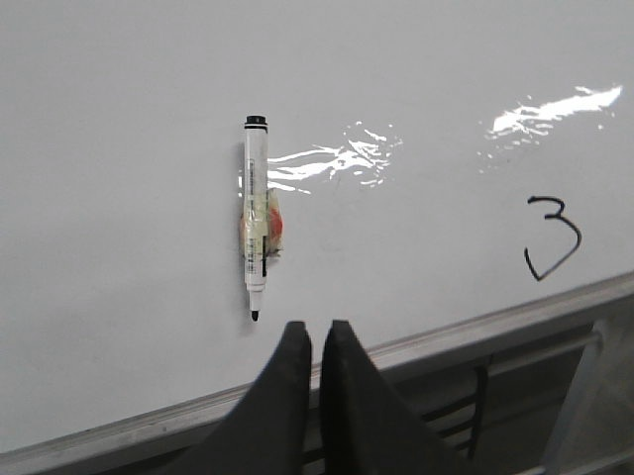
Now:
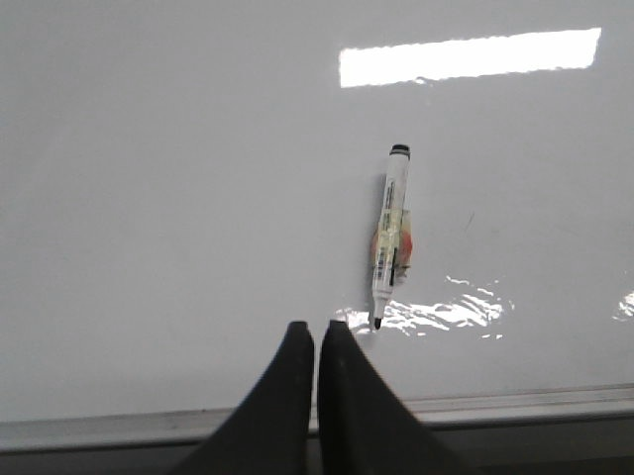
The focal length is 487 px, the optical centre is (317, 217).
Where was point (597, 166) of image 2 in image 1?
[460, 106]
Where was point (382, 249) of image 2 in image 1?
[251, 240]
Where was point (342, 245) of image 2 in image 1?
[206, 235]
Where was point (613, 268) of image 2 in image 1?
[473, 211]
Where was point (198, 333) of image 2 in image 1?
[57, 362]
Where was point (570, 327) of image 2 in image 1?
[435, 274]
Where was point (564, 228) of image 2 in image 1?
[429, 177]
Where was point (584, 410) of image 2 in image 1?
[449, 346]
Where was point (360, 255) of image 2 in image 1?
[227, 242]
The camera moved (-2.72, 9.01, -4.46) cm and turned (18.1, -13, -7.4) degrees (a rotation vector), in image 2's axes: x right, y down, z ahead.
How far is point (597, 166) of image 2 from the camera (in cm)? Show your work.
Same point in image 1: (460, 106)
Lens distortion: small
Without the rotation = (460, 106) rotated by (-18.1, 13, 7.4) degrees = (592, 287)
Parallax in y = 287 - 166 = 121 px
Pixels from centre = 287 - 217 = 70 px
Depth = (focal length * move down - pixels from centre * move ahead) / parallax = (487 * 9.01 - 70 * (-4.46)) / 121 = (4387.87 - (-312.2)) / 121 = 4700.07 / 121 = 38.8 cm
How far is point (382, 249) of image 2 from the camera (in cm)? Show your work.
Same point in image 1: (251, 240)
Lens distortion: small
Without the rotation = (251, 240) rotated by (-18.1, 13, 7.4) degrees = (349, 400)
Parallax in y = 400 - 249 = 151 px
Pixels from centre = 400 - 217 = 183 px
Depth = (focal length * move down - pixels from centre * move ahead) / parallax = (487 * 9.01 - 183 * (-4.46)) / 151 = (4387.87 - (-816.18)) / 151 = 5204.05 / 151 = 34.5 cm
